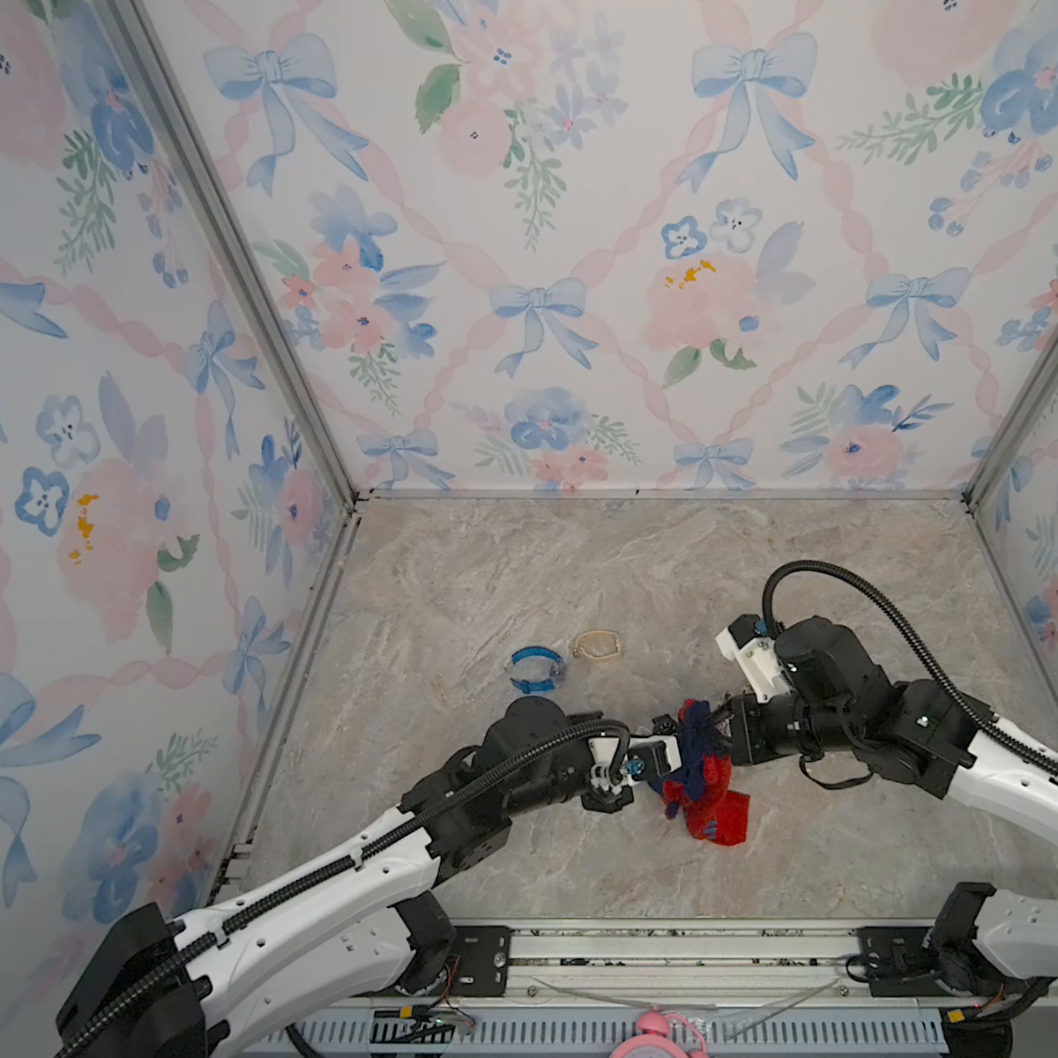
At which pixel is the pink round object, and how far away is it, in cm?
(669, 1025), 72.3 cm
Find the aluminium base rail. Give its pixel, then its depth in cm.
(569, 966), 76.7 cm
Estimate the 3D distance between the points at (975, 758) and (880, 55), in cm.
78.4
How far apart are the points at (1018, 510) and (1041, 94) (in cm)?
63.9
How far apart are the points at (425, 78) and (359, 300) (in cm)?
31.4
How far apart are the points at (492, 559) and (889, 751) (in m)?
0.770
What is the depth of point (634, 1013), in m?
0.730
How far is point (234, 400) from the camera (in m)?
0.928
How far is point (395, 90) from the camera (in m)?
0.777
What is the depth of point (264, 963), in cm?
45.1
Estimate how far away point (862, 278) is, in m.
0.955
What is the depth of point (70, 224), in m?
0.641
